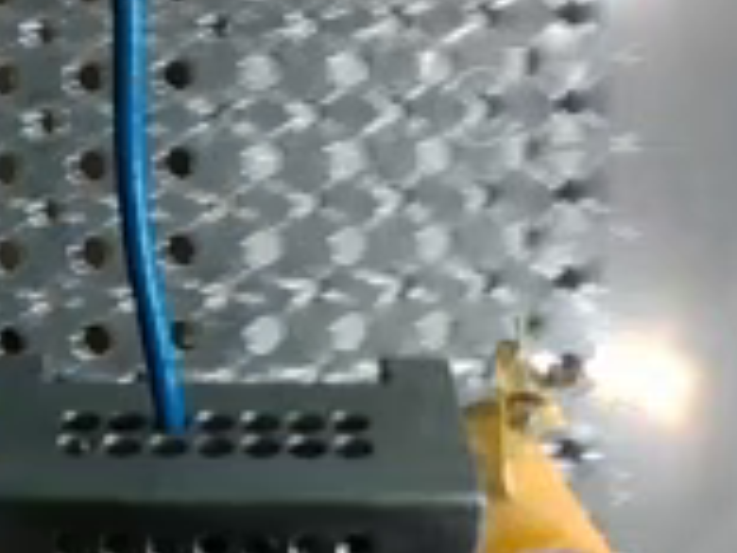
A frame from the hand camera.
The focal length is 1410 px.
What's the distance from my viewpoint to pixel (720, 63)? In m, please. Around 0.339 meters
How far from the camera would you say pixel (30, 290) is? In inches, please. Around 12.5 inches
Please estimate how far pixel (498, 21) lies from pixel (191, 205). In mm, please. Around 81 millimeters
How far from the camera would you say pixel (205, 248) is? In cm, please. Around 32.4 centimeters
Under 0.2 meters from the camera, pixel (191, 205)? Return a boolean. False
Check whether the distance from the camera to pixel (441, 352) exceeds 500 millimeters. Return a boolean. False
